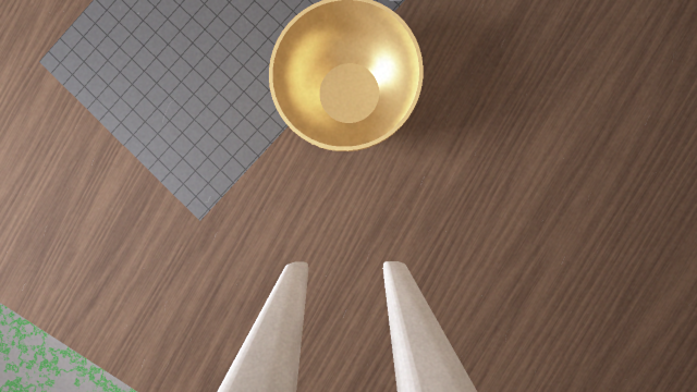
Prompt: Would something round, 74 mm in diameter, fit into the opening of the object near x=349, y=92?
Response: Yes

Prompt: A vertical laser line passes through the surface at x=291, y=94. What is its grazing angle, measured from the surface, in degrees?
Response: 31

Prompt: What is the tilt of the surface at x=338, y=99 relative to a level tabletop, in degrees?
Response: 0

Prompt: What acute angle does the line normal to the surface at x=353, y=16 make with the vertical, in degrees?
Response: 72

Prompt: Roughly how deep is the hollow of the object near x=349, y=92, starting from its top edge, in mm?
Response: 57

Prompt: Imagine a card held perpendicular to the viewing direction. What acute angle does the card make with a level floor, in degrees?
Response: 4

